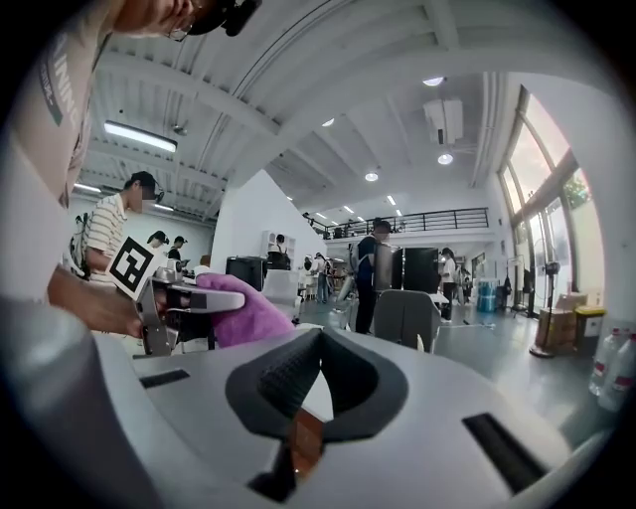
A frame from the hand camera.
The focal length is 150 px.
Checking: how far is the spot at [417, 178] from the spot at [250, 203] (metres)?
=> 5.86 meters
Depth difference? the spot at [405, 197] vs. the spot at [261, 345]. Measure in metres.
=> 5.19 meters
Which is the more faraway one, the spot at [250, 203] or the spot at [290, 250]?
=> the spot at [290, 250]
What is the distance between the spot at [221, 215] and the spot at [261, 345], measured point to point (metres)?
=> 3.04 meters
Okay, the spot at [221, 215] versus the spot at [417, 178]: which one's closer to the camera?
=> the spot at [221, 215]
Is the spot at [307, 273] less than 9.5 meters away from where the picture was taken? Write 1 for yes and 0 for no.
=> 1
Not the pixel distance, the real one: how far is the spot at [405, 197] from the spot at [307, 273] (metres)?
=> 4.81 meters
